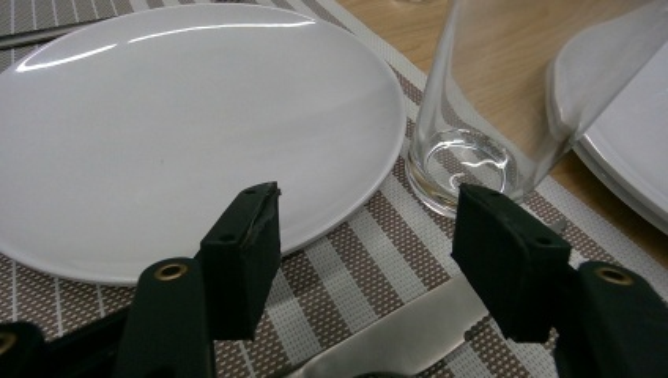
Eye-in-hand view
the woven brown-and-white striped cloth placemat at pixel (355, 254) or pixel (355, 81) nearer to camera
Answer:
woven brown-and-white striped cloth placemat at pixel (355, 254)
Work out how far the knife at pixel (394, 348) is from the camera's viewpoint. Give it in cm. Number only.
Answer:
11.5
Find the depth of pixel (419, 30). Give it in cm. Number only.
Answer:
26.2
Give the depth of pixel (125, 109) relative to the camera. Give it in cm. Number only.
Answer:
17.9
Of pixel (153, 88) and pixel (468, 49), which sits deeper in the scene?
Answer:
pixel (153, 88)
